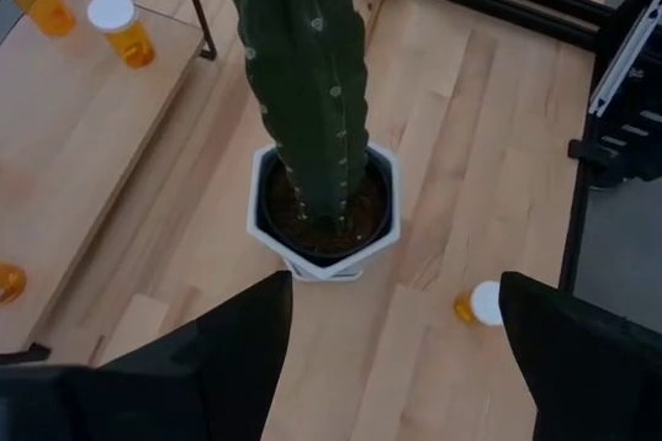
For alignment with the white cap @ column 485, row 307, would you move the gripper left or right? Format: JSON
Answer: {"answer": "right"}
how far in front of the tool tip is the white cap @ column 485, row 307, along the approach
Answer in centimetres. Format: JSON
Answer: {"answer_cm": 26.2}
